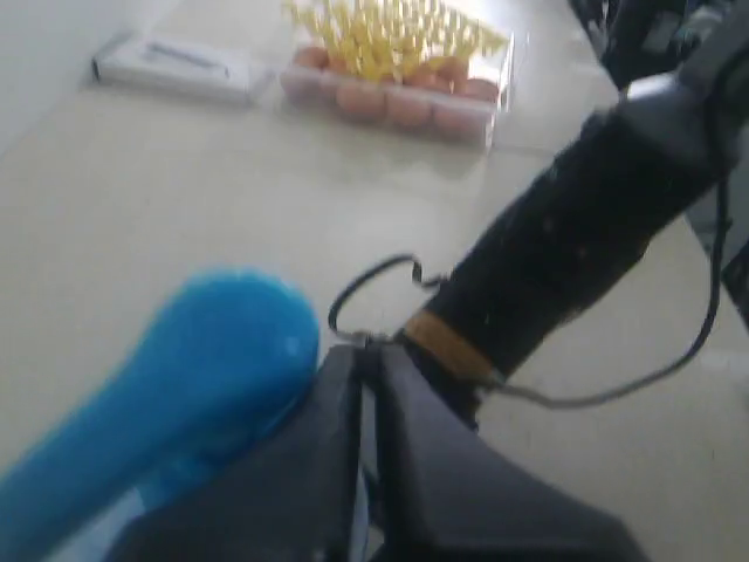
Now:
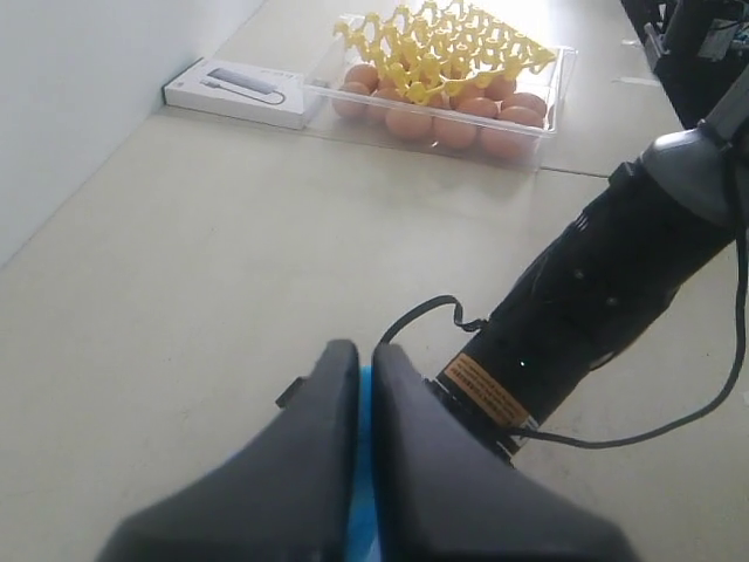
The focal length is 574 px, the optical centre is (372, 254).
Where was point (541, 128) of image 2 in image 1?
[494, 107]
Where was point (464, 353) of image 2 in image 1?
[425, 310]
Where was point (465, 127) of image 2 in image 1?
[418, 104]
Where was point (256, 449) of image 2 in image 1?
on the gripper
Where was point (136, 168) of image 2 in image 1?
[64, 139]
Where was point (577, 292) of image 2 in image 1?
[546, 243]
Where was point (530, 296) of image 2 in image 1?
[497, 250]
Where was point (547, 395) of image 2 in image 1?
[514, 354]
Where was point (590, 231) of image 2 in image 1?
[563, 182]
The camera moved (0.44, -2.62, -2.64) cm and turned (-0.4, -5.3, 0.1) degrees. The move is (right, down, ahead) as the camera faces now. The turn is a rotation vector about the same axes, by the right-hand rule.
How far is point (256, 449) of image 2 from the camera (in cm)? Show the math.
Same point in image 1: it moves with the camera, so can't triangulate
Depth by eye ≈ 7.5 cm
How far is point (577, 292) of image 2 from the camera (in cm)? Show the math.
Same point in image 1: (546, 243)
Lens distortion: small
Without the rotation = (546, 243) rotated by (0.4, 5.3, -0.1) degrees = (606, 238)
Shift in y = 238 - 292 = -54 px
Pixels from centre = 238 - 254 = -16 px
Depth = (focal length × move down - pixels from centre × move ahead) / shift = (574 × (-2.62) - (-16) × (-2.64)) / (-54) = (-1503.88 - 42.24) / (-54) = -1546.12 / (-54) = 28.6 cm
